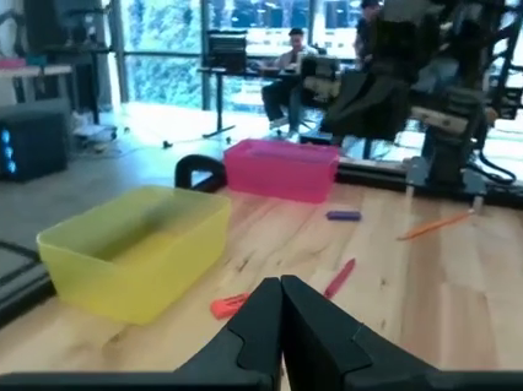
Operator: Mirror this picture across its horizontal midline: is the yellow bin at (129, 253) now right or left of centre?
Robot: left
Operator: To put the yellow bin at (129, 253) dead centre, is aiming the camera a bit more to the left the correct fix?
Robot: yes
